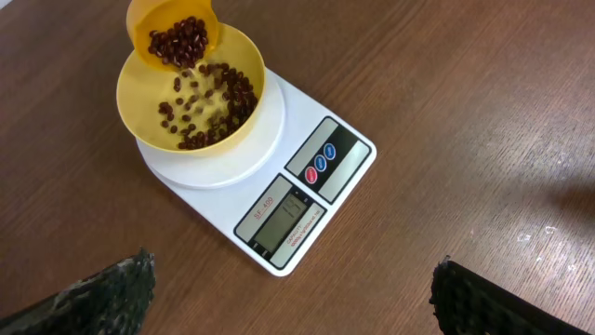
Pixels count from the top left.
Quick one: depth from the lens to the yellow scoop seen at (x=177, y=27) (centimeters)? roughly 22.0 cm
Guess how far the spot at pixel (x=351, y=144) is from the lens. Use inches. roughly 11.4 in
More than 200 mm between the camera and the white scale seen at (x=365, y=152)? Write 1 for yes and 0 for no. 1
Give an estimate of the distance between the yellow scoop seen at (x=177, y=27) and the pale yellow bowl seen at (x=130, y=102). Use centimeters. roughly 7.4 cm
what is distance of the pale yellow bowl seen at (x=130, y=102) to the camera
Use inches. roughly 9.7 in
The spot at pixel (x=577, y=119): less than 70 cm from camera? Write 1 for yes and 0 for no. 1
